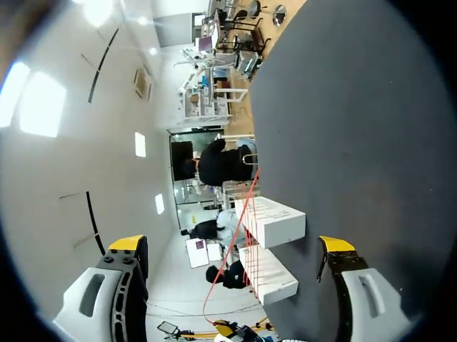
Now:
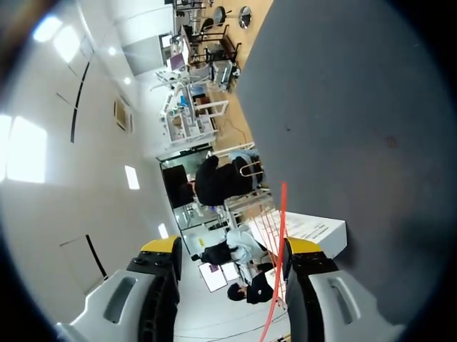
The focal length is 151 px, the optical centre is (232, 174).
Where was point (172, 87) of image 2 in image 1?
[196, 66]
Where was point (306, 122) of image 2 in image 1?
[291, 129]
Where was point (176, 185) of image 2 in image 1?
[181, 159]
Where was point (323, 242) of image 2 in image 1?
[280, 223]
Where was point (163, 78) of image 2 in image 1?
[189, 55]
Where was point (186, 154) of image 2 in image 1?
[197, 132]
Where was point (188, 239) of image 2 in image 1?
[182, 214]
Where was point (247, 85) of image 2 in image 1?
[259, 86]
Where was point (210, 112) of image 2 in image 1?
[228, 97]
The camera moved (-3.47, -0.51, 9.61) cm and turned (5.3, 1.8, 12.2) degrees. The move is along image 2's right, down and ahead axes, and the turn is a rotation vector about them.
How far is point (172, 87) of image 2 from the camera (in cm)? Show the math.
In image 1: (196, 66)
Lens distortion: too large to triangulate
Depth by eye: about 242.3 cm
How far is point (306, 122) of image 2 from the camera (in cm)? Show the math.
In image 1: (291, 129)
Lens distortion: too large to triangulate
Depth by eye: about 26.1 cm
